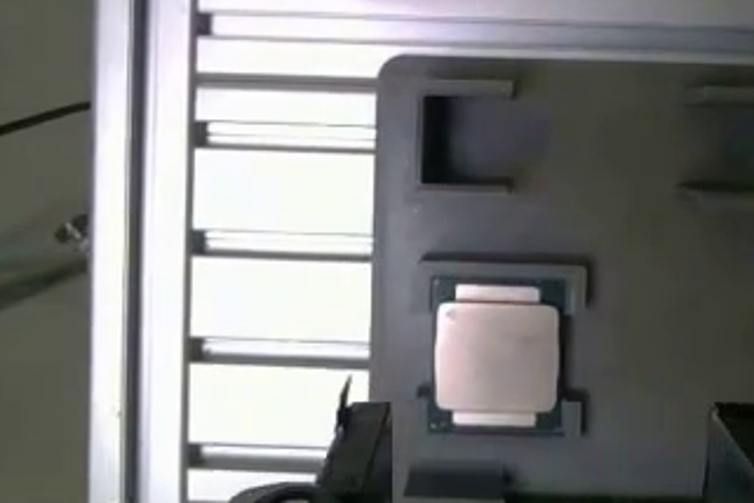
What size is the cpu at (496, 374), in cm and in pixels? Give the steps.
True span ≈ 4.9 cm
Edge pixels: (495, 425), (500, 284)
Span in pixels = √((500 − 495)² + (425 − 284)²) = 141 px
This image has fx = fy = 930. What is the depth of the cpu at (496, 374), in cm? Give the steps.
Distance = focal length × true span / span in pixels = 930 × 4.9 / 141 = 32.3 cm
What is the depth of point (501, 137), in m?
0.328
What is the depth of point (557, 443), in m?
0.332
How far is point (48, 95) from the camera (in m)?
1.162
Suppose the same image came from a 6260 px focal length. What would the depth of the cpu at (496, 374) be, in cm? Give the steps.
Distance = focal length × true span / span in pixels = 6260 × 4.9 / 141 = 217.5 cm
